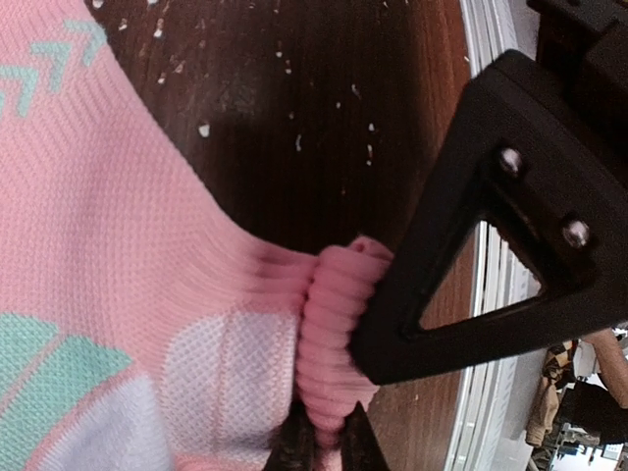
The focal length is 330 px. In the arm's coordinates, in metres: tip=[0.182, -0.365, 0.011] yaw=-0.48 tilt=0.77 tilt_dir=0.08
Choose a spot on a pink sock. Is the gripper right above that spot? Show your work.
Pink sock: at (149, 316)
Where the gripper would land: (303, 401)
Offset right in the picture ≈ -0.048 m
Offset up in the picture ≈ 0.039 m
Picture right, in the arm's axes = (cos(yaw), sin(yaw)) = (cos(-0.48), sin(-0.48)) = (0.887, -0.462)
Picture up, in the arm's axes = (-sin(yaw), cos(yaw)) = (0.462, 0.887)
Move = offset right * picture right + offset up * picture up = -0.048 * (0.887, -0.462) + 0.039 * (0.462, 0.887) = (-0.025, 0.057) m
Goal = tip + move = (0.182, -0.365) + (-0.025, 0.057) = (0.157, -0.308) m
Length of the move = sqrt((-0.025)^2 + 0.057^2) = 0.062 m
Lined up (within 0.02 m)? 0.062 >= 0.02, so no
